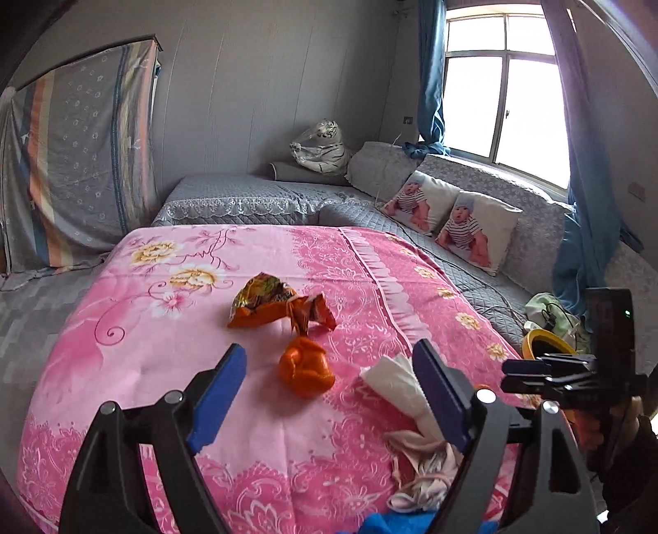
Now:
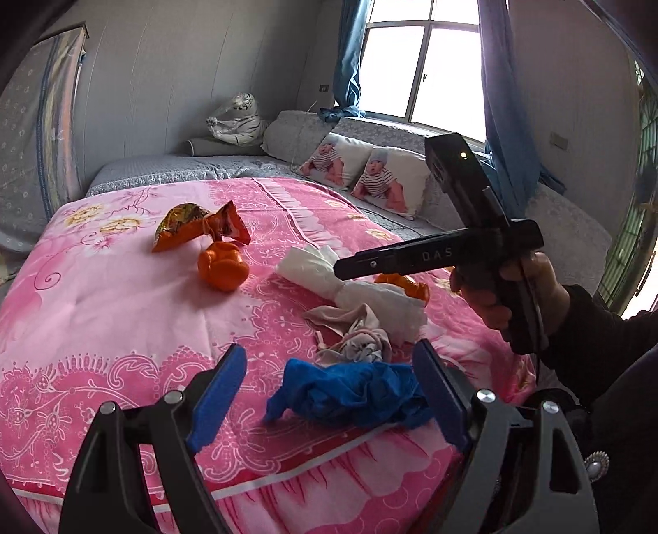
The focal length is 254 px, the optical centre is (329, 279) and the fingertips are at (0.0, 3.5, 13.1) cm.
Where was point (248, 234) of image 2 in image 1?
[334, 320]
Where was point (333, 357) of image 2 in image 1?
[405, 501]
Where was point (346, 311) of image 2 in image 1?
[427, 441]
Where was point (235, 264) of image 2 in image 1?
[320, 379]
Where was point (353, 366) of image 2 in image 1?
[421, 521]
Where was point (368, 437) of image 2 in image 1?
out of view
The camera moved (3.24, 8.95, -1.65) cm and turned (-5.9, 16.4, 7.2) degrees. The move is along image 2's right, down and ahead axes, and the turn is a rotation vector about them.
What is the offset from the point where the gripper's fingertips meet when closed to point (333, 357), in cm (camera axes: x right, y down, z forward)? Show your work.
Same point in image 1: (405, 501)
Lens distortion: too large to triangulate
Depth by eye ~ 17.5 cm
Right of the camera ~ 0.3 cm
Down from the camera ~ 5.6 cm
Offset = (right, down, depth) - fingertips = (0.3, 5.6, 17.5) - (0.0, 3.5, 13.1) = (0.3, 2.1, 4.4) cm
Between the fingers? no
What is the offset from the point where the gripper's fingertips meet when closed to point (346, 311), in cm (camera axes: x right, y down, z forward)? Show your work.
Same point in image 1: (427, 441)
Lens distortion: too large to triangulate
Depth by eye ~ 23.7 cm
Right of the camera = (x - centre x) * depth / focal length = (346 - 329) * 23.7 / 254 = 1.6 cm
Down from the camera = (y - centre y) * depth / focal length = (311 - 279) * 23.7 / 254 = 3.0 cm
Offset = (right, down, depth) - fingertips = (1.6, 3.0, 23.7) - (0.0, 3.5, 13.1) = (1.6, -0.5, 10.6) cm
Between the fingers? no
